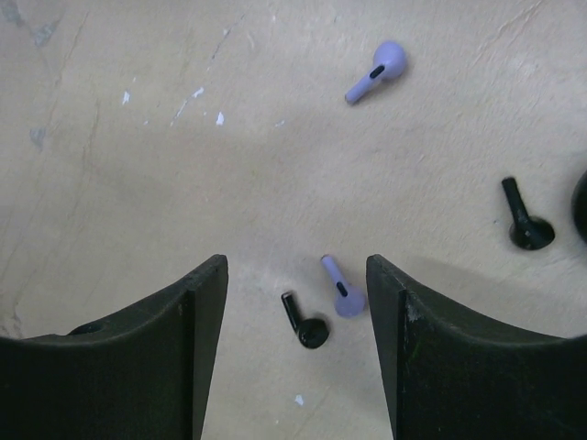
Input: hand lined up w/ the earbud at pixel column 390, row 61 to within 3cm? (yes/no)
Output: No
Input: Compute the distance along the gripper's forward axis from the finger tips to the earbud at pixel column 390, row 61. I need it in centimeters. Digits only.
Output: 7.6
